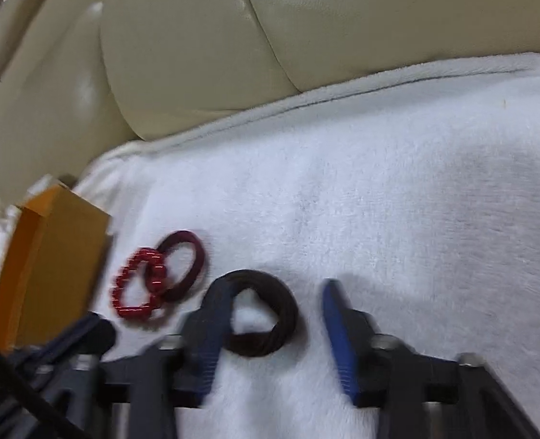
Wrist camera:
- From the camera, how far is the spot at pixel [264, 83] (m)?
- ~0.216 meters.
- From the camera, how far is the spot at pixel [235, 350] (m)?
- ~0.124 meters.
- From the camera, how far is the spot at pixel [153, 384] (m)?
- ~0.062 meters.
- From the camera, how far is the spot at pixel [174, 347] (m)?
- ~0.078 meters.
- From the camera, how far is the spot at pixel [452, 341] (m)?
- ~0.092 meters.
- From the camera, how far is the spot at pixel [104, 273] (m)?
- ~0.220 meters.
